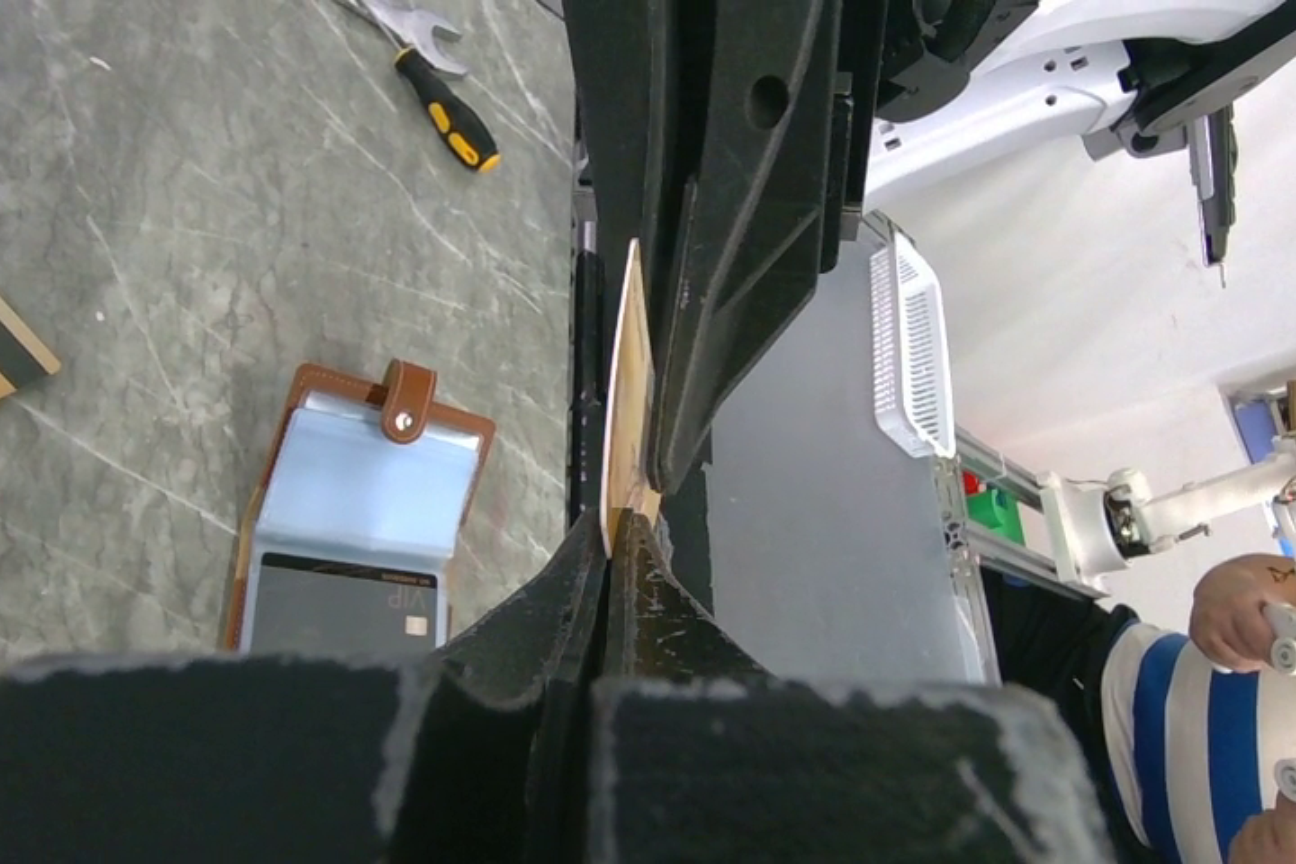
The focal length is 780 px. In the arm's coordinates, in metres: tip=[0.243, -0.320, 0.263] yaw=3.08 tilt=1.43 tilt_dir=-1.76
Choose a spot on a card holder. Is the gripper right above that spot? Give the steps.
Card holder: at (357, 508)
Spot straight below the gripper: (222, 693)
Offset right in the image ≈ 0.032 m
Offset up in the image ≈ 0.084 m
Image right, in the arm's axes = (cos(yaw), sin(yaw)) = (cos(3.08), sin(3.08)) = (-0.998, 0.062)
Image up, in the arm's axes = (-sin(yaw), cos(yaw)) = (-0.062, -0.998)
Move = offset right · image right + offset up · image up = 0.032 · (-0.998, 0.062) + 0.084 · (-0.062, -0.998) = (-0.037, -0.082) m
Goal = tip + move = (0.243, -0.320) + (-0.037, -0.082) = (0.206, -0.402) m
Distance to move = √((-0.037)² + (-0.082)²) = 0.090 m
Lined up (within 0.02 m)? 0.090 ≥ 0.02, so no
